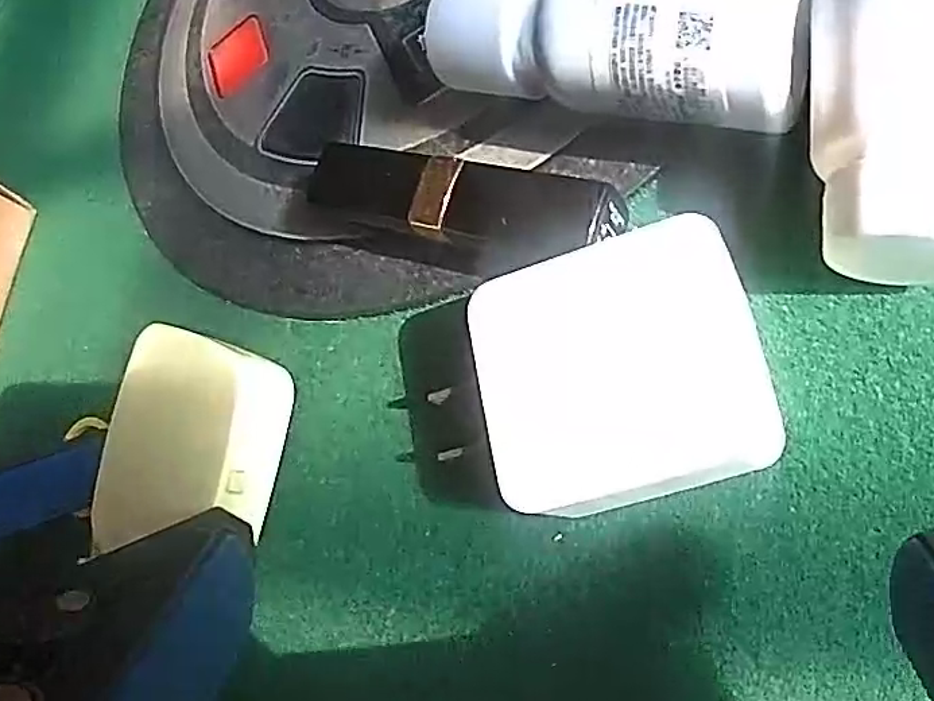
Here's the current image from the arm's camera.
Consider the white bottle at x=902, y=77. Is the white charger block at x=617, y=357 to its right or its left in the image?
left

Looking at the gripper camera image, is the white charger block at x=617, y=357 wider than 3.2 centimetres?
yes

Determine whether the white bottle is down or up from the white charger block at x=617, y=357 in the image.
up

